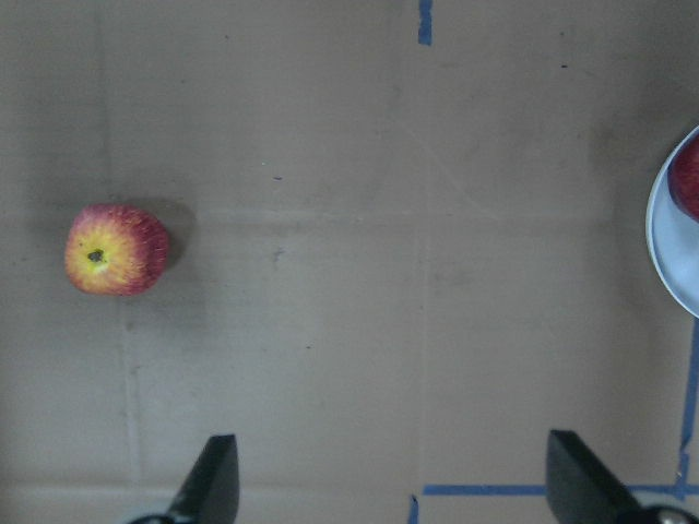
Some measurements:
Question: How much distance separates the camera from the plate at (671, 229) in inches? Round it.
Answer: Estimated at 16 inches.

Question: vertical gripper-frame offset to the apple at (117, 245) in inches? Round it.
Answer: It's 2 inches up.

Question: How far must the end effector travel sideways and vertically to aim directly at the plate at (671, 229) in inches? Round it.
Answer: It needs 10 inches to the right and 2 inches up.

